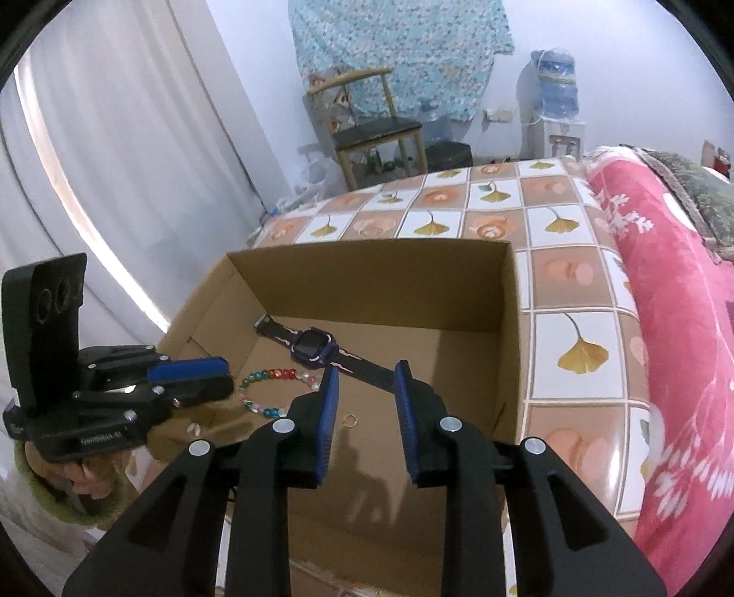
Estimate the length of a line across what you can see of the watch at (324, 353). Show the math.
Physical span ≈ 3.7 cm
Endpoints: (320, 368), (330, 333)
Apparent span = sqrt((330 - 320)^2 + (368 - 333)^2) = 36 px
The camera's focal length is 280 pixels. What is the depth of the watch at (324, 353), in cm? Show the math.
Depth = focal length * physical span / apparent span = 280 * 3.7 / 36 = 28.8 cm
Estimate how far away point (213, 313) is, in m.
0.279
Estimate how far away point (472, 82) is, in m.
1.143
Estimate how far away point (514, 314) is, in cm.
14.8
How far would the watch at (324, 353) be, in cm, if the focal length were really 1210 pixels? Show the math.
Depth = focal length * physical span / apparent span = 1210 * 3.7 / 36 = 124.4 cm
